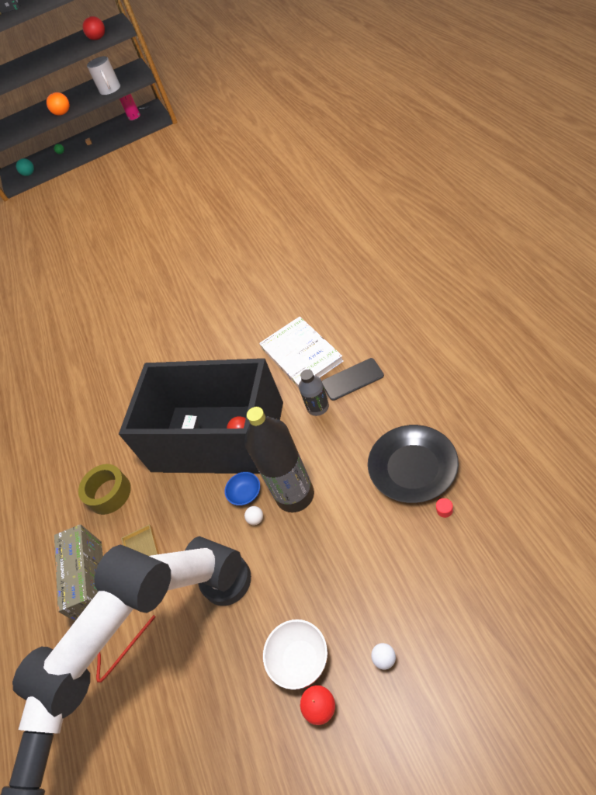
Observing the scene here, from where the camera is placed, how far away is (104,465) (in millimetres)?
1421

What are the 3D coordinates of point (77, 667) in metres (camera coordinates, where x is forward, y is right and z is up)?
(0.931, -0.342, -0.419)

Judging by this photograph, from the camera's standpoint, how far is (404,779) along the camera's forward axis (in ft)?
3.154

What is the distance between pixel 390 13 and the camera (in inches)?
103.24

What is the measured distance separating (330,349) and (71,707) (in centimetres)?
94.0

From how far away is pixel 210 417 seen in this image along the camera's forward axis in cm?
149.4

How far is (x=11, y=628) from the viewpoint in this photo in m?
1.277

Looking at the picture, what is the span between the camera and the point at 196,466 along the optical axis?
138.1 cm

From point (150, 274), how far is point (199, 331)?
13.65 inches

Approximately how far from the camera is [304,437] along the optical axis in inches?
55.02

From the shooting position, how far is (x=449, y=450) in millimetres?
1272

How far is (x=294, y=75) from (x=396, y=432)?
1.835m

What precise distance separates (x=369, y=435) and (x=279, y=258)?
70.4 cm

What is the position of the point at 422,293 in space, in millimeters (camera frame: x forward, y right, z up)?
(1584, 329, 274)

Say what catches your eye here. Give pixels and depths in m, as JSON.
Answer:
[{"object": "book", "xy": [300, 351], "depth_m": 1.532}, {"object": "plate", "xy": [413, 463], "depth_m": 1.288}]

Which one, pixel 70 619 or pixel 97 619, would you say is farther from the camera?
pixel 70 619

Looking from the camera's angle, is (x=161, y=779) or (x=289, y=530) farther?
(x=289, y=530)

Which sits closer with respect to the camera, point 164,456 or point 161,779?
point 161,779
